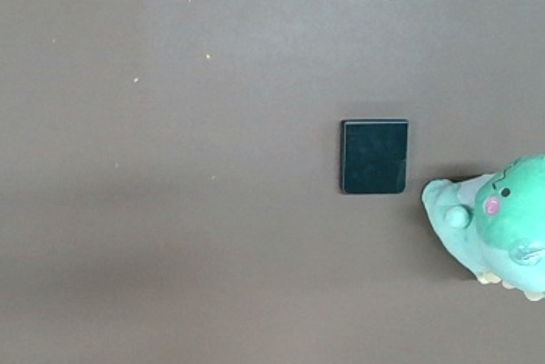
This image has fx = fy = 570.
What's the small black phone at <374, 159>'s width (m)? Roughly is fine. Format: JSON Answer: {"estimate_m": 0.07}
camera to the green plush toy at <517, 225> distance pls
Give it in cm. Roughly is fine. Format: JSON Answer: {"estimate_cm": 49}
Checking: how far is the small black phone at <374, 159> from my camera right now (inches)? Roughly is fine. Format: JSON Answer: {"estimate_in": 25}
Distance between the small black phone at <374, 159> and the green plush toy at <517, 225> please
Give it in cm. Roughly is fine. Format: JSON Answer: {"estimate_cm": 18}
